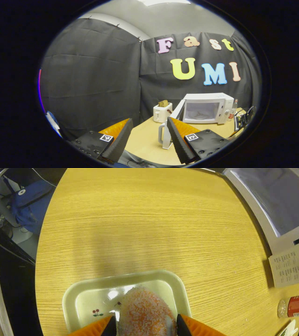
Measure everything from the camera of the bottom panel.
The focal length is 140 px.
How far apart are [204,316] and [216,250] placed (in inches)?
4.86

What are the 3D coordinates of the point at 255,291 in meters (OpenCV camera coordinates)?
(0.213, 0.084, 0.207)

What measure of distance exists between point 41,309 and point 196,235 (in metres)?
0.27

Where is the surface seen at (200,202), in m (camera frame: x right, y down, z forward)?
(0.108, -0.120, 0.260)

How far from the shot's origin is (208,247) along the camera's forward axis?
0.22 m

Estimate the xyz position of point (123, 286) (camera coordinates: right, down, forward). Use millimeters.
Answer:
(-32, 49, 167)

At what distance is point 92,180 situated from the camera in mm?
229

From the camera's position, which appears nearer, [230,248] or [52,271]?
[52,271]

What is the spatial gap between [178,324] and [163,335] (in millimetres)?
28

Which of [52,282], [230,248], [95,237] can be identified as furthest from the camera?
[230,248]

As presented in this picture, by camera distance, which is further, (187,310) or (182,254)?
(182,254)

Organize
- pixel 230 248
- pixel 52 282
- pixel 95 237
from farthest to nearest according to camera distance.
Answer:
pixel 230 248 > pixel 95 237 > pixel 52 282

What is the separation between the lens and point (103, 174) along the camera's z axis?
0.793ft

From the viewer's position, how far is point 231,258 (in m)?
0.22

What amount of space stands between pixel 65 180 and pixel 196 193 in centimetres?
28.6

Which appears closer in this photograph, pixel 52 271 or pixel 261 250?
pixel 52 271

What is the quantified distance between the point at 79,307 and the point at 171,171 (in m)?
0.37

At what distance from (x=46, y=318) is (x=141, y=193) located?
272mm

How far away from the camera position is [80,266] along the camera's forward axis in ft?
0.53

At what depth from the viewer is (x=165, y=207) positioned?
9.10 inches

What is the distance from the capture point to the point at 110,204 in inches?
8.28

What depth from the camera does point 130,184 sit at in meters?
0.24

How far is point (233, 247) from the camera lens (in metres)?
0.23
